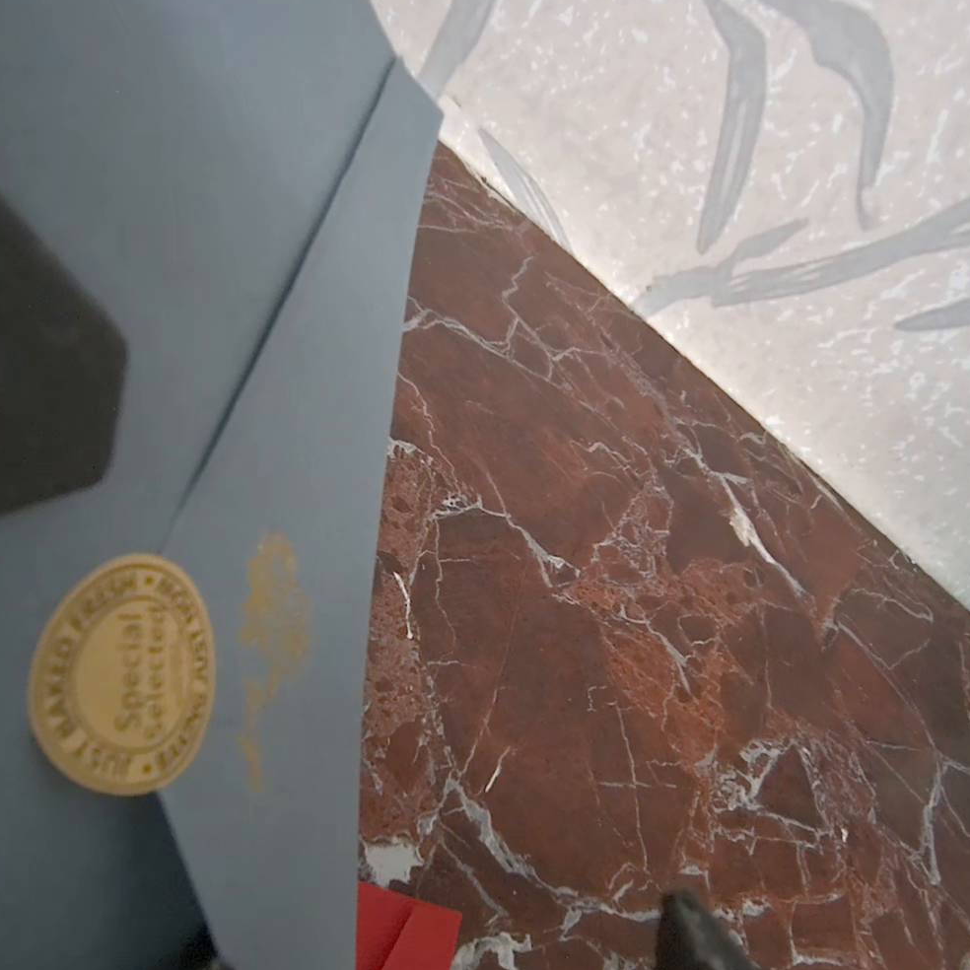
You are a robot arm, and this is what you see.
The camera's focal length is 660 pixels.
right of the claw: the red envelope at 409,933? -> no
Along the approach axis only, how far from the fingertips to the red envelope at 409,933? -> 8 cm
